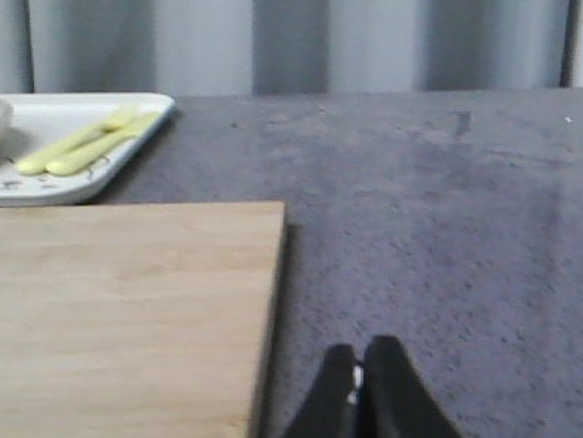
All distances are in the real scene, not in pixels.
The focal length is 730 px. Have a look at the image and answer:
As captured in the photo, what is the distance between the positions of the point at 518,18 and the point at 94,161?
45.1 cm

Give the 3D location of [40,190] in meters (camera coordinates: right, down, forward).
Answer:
(-0.164, -0.019, 0.499)

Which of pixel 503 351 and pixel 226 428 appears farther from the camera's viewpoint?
pixel 503 351

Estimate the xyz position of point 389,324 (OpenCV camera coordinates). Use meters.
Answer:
(0.044, 0.047, 0.325)

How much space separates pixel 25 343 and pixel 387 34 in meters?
0.552

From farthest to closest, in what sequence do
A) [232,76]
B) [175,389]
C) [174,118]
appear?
[232,76]
[174,118]
[175,389]

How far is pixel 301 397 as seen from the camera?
0.924 feet

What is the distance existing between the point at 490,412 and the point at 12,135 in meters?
0.490

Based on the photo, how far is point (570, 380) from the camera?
27.9cm

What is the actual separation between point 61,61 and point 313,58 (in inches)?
10.08

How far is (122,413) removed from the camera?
253 millimetres

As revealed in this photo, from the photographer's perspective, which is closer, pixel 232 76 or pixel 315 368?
pixel 315 368

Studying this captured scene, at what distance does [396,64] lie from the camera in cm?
76.2

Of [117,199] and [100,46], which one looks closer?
[117,199]

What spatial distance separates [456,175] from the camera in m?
0.503

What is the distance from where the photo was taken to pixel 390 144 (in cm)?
57.6

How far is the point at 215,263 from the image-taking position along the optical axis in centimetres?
35.4

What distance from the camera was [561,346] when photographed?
0.988 ft

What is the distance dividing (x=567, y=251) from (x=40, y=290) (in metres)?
0.263

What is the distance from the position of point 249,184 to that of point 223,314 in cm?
20.7

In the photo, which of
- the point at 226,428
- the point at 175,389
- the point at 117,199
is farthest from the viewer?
the point at 117,199

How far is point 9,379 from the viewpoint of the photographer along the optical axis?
27.6 centimetres

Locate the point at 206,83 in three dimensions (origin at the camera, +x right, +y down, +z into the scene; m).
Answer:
(-0.091, -0.146, 0.794)
